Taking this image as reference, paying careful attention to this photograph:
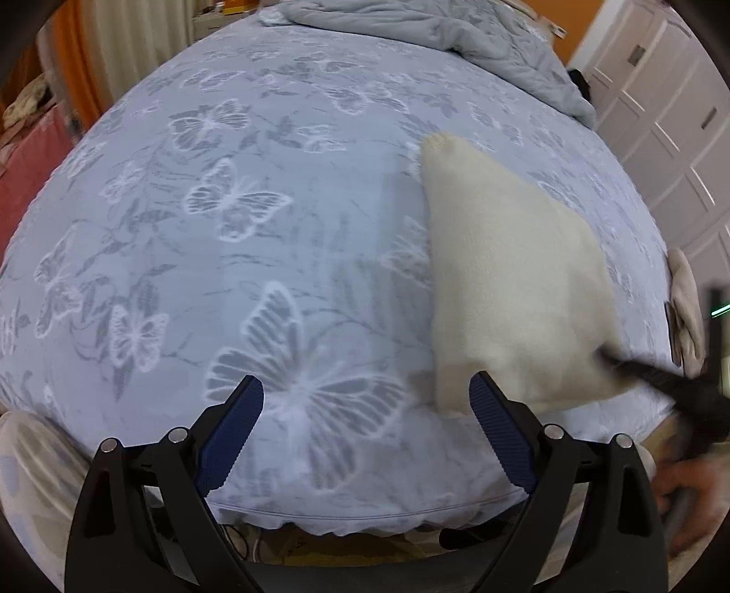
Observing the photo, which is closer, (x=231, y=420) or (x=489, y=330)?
(x=231, y=420)

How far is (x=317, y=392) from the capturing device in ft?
0.642

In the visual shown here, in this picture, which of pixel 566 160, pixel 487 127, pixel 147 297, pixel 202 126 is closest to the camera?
pixel 147 297

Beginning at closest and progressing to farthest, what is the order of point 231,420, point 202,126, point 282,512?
point 231,420, point 282,512, point 202,126

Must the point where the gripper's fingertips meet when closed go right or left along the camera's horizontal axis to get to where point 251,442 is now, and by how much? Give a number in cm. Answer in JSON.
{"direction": "left", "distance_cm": 8.1}

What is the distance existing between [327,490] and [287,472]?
3.2cm

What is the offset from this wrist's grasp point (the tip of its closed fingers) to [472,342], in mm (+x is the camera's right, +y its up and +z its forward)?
(70, 6, 40)

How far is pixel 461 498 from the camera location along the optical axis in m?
0.181

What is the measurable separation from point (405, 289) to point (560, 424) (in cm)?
21.8

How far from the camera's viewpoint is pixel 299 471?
0.557 ft

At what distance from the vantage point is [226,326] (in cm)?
20.1

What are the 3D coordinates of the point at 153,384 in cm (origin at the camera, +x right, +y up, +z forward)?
(-16.7, -6.9, 16.8)

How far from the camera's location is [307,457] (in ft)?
0.574

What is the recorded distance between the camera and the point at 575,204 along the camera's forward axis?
39.5cm

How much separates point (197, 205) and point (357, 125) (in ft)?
0.784

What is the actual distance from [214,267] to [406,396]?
0.193 metres

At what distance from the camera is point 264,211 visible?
25.1 centimetres

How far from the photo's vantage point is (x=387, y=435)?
0.630ft

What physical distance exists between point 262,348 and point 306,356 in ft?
0.113

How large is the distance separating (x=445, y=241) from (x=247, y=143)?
26.3 cm

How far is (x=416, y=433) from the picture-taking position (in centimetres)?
19.6

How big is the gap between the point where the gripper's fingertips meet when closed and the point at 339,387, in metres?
0.079

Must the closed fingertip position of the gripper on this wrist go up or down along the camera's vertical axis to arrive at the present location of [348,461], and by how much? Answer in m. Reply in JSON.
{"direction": "down", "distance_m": 0.084}

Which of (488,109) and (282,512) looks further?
(488,109)

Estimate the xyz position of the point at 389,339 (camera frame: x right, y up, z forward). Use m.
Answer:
(0.020, -0.034, 0.224)

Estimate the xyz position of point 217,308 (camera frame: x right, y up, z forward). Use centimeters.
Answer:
(-11.8, -0.9, 20.5)
